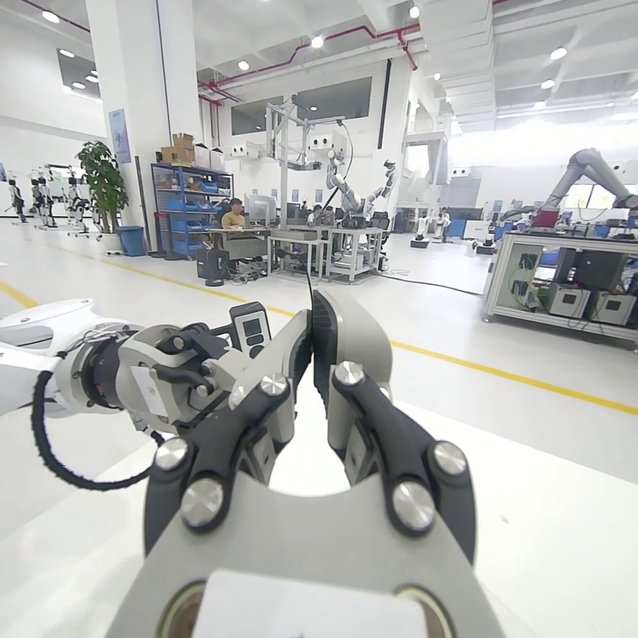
Can I get the width of the potted plant?

0.57 m

Which one is more in the foreground, the framed workbench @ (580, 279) or the white table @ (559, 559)?

the white table

Not the pixel distance, the real one: how far is the white table from the potted plant @ (98, 168)?

6.04 m

